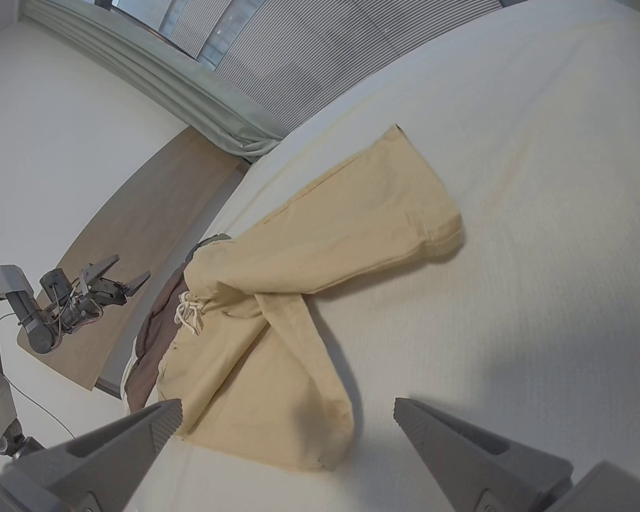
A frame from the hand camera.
The depth of the spot at pixel (386, 327) is five inches.
Comparing the spot at pixel (314, 429) and the spot at pixel (151, 300), the more distant object is the spot at pixel (151, 300).
The spot at pixel (386, 327) and the spot at pixel (325, 214) sit about seven inches from each other.
Between the spot at pixel (259, 215) and the spot at pixel (417, 226), the one that lies farther from the camera is the spot at pixel (259, 215).
The distance from the camera to the spot at pixel (158, 280) is thirty-four inches.
From where the picture was taken, the spot at pixel (325, 214) is about eleven inches away.
